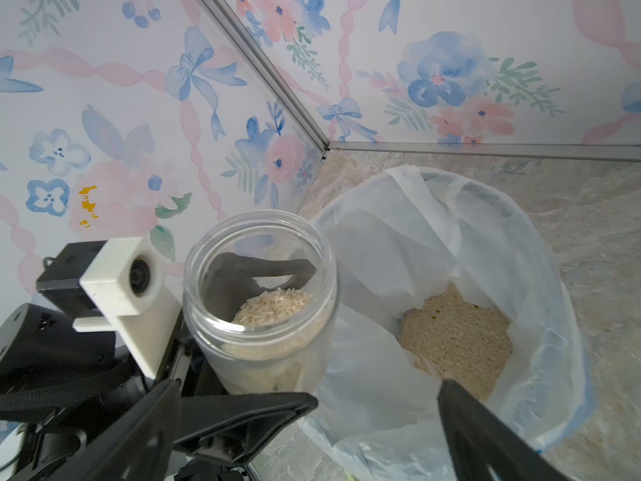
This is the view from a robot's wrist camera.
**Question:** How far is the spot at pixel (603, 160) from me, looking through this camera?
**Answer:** 0.425 meters

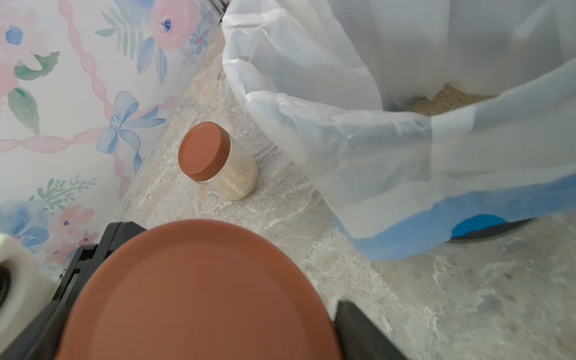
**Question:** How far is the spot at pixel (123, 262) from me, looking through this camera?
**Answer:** 0.087 meters

